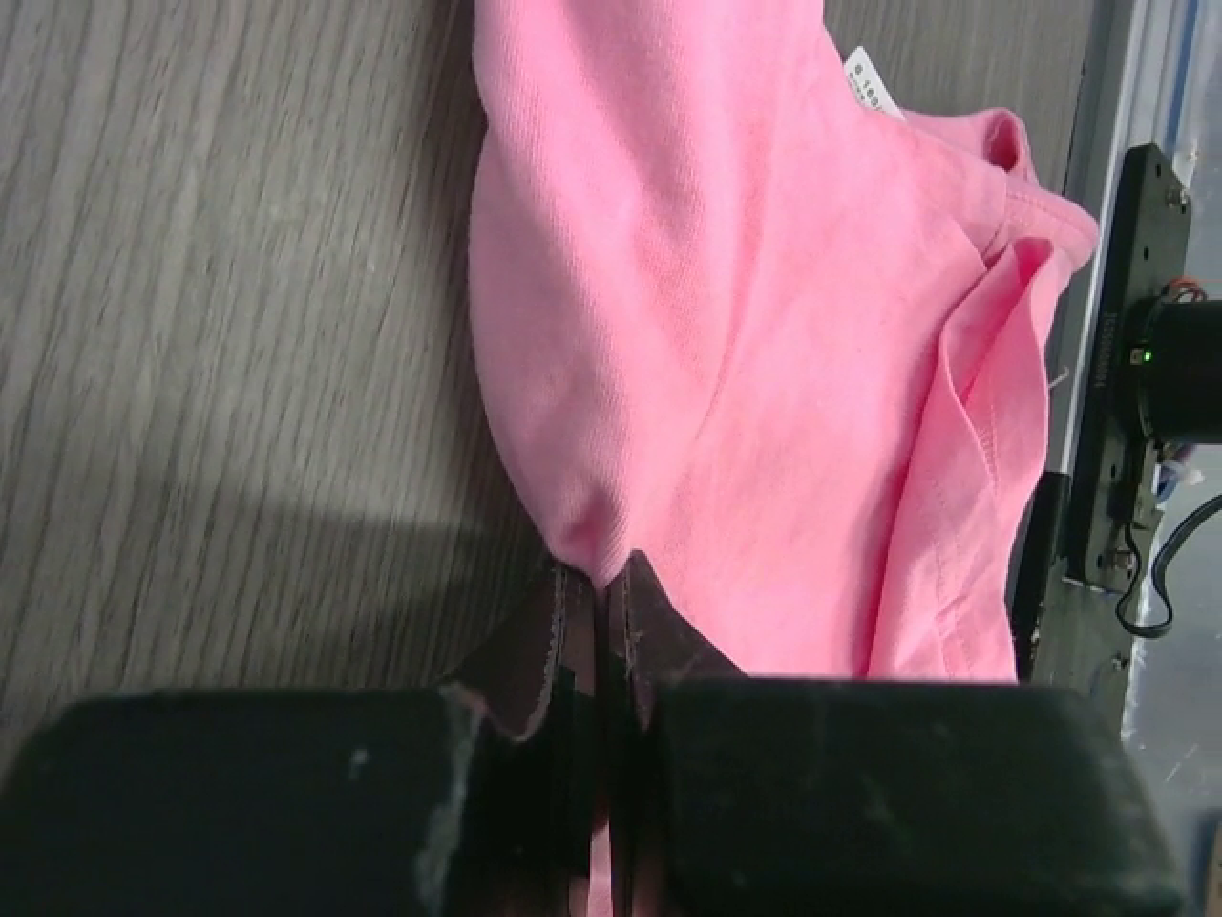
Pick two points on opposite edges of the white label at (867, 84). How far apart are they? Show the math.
Physical span ≈ 1.8 cm
Opposite edges: (849, 53), (883, 111)
Apparent span = √((883 - 849)² + (111 - 53)²) = 67 px
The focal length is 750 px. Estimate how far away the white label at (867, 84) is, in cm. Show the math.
Depth = focal length × physical span / apparent span = 750 × 1.8 / 67 = 20.1 cm
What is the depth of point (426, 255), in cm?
13.2
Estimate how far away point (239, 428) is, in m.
0.12
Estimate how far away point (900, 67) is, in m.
0.22
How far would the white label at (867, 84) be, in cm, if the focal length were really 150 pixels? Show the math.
Depth = focal length × physical span / apparent span = 150 × 1.8 / 67 = 4.0 cm
